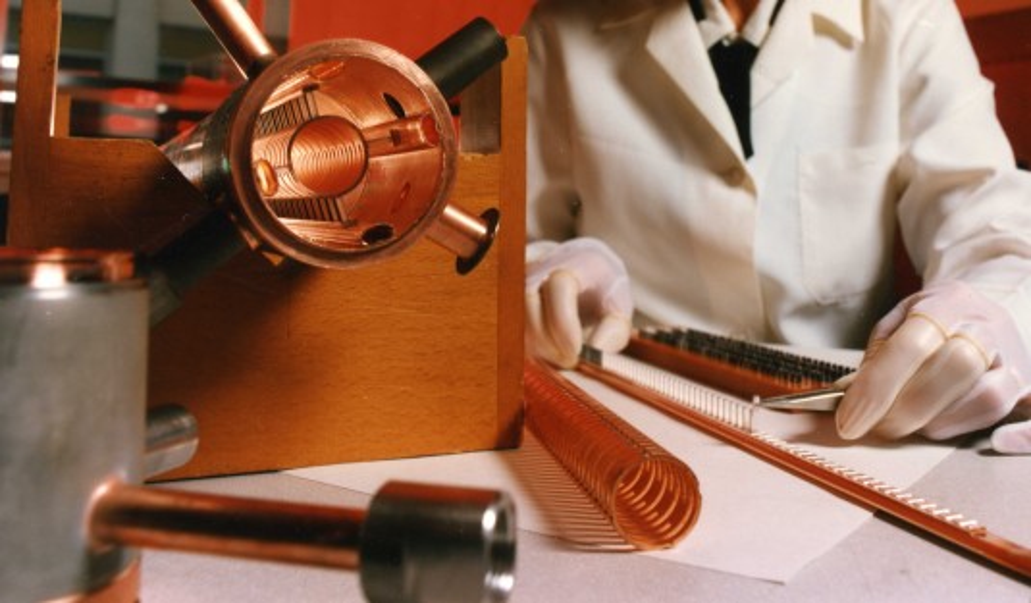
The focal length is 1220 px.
**Question:** What depth would a depth sensor at the camera report for the metal tool at pixel (804, 399), in m? Format: JSON
**Answer:** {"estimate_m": 0.803}

**Question:** Looking at this photo, what's the depth of the white latex glove at pixel (575, 299), in m? Format: JSON
**Answer:** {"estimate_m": 1.045}

**Question:** Depth to the copper spiral coil at pixel (613, 461), please. Report lengths in m. Format: JSON
**Answer:** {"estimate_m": 0.613}

**Question:** Which sits closer to the camera, the surface at (640, 247) or the surface at (345, 191), in this frame? Format: JSON
**Answer:** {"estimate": "surface at (345, 191)"}

**Question:** Estimate the camera's range to the surface at (889, 434). Report lengths in m. Format: JSON
**Answer:** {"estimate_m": 0.787}

**Question:** If I'm looking through this camera, how far away is the surface at (108, 210), in m? Format: JSON
**Answer:** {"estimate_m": 0.617}

**Question:** How long would a straight line from the copper spiral coil at pixel (613, 461) to the white latex glove at pixel (575, 299) be, in m? Format: JSON
**Answer:** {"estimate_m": 0.439}

